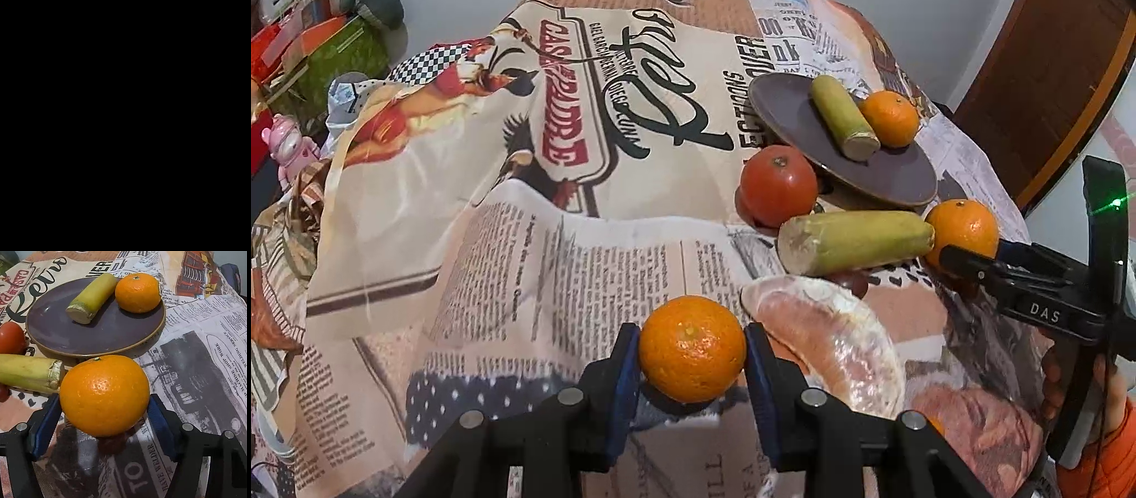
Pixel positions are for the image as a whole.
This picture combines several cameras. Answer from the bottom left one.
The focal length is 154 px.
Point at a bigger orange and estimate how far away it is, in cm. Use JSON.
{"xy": [104, 394], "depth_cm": 8.9}
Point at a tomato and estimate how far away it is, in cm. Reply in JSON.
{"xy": [8, 337], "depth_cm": 16.4}
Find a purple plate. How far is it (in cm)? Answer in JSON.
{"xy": [107, 333], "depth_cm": 18.0}
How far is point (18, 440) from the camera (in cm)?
6.1
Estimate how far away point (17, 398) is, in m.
0.144
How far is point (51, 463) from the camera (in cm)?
10.1
